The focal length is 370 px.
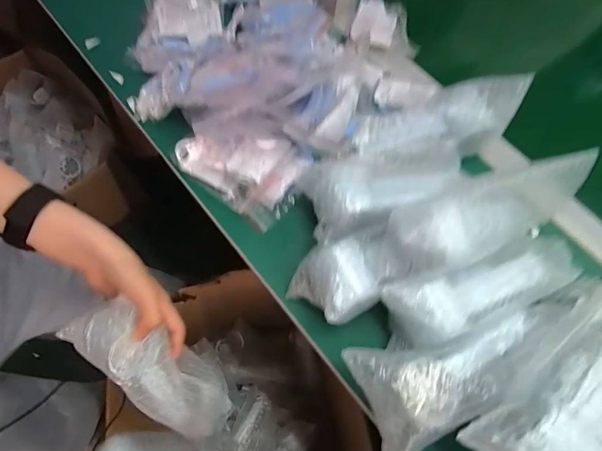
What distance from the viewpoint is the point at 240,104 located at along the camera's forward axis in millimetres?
424

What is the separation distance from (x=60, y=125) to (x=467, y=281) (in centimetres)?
108.0

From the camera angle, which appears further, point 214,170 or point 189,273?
point 189,273

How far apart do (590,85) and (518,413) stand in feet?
2.393

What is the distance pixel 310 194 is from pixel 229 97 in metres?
0.144

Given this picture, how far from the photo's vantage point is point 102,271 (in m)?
0.331

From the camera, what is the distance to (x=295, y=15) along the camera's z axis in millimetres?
504

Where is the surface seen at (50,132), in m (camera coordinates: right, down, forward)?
(-0.668, -0.248, 0.947)

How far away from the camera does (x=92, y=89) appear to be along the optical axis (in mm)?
973

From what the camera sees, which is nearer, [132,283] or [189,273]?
[132,283]

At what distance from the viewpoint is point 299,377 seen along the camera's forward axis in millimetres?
982

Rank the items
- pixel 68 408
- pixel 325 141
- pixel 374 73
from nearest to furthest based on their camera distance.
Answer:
pixel 325 141
pixel 374 73
pixel 68 408

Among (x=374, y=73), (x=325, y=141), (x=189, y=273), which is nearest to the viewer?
(x=325, y=141)

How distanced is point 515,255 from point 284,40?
349mm

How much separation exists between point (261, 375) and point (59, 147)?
79.9 cm

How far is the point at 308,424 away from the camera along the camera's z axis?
88.1cm

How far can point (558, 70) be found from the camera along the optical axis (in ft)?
2.522

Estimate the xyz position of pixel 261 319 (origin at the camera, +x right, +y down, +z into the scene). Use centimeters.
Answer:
(-11.1, 25.9, 99.1)

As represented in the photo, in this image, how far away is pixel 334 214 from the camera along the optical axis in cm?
37.3

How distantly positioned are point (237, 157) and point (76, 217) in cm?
17.4

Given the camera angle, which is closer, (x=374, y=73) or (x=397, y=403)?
(x=397, y=403)

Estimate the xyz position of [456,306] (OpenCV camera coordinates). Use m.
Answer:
(0.140, 0.075, 0.347)

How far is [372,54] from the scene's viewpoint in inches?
19.94
